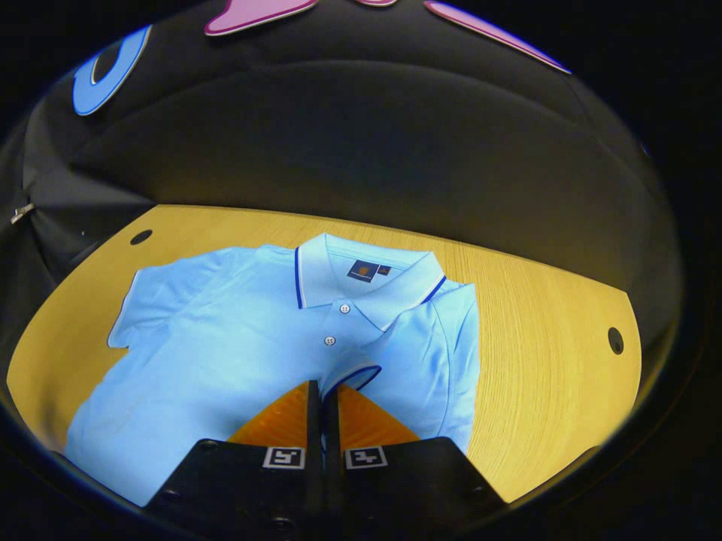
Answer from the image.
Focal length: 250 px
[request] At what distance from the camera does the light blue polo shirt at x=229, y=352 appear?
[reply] 0.176 m
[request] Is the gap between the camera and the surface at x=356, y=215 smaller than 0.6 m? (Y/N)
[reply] Y
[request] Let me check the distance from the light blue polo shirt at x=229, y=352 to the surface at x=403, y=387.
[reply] 0.150 m
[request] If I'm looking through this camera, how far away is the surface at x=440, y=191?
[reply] 0.251 m
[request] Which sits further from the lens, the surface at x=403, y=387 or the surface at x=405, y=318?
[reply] the surface at x=405, y=318
